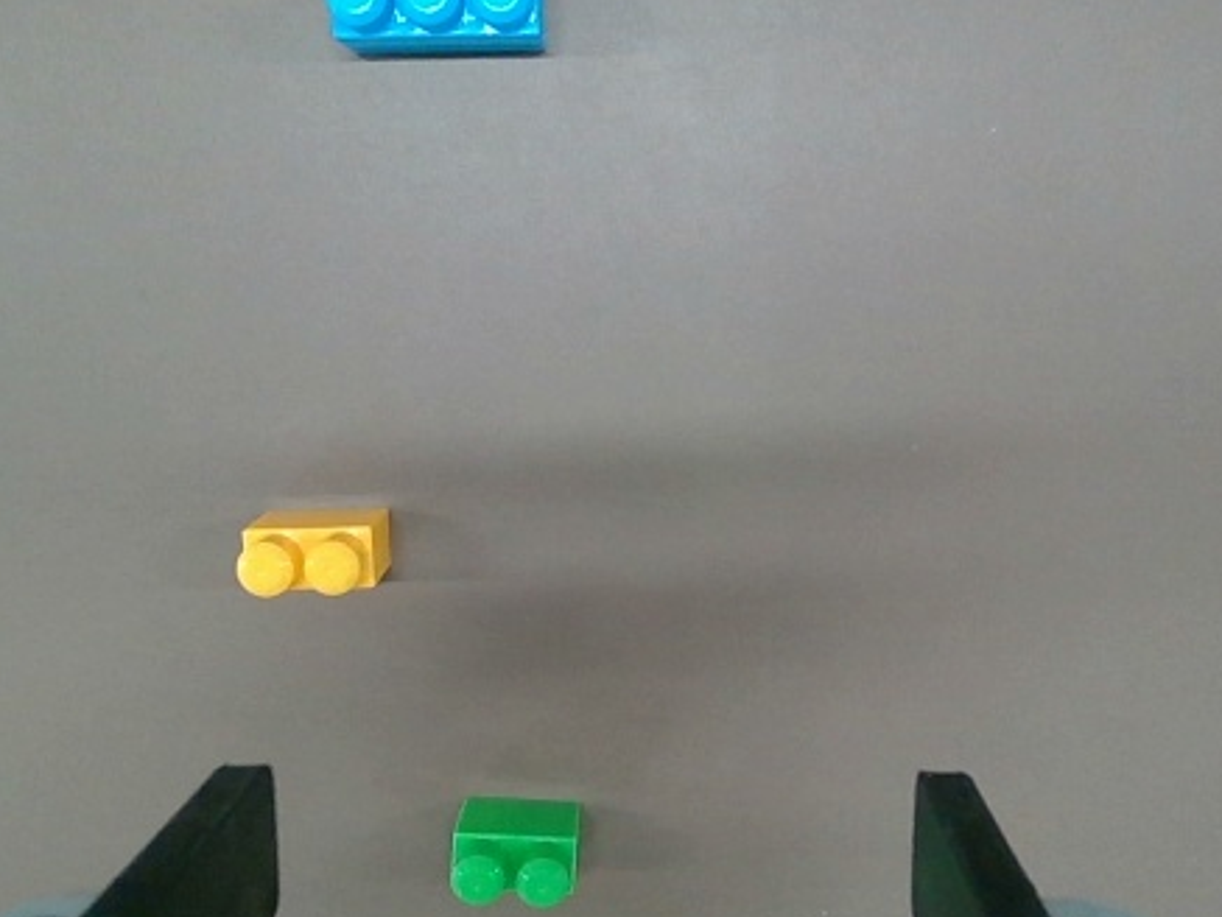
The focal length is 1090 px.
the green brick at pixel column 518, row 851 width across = 6.5 cm
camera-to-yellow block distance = 50.6 cm
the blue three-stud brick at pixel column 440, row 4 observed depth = 48.2 cm
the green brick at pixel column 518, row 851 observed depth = 54.9 cm
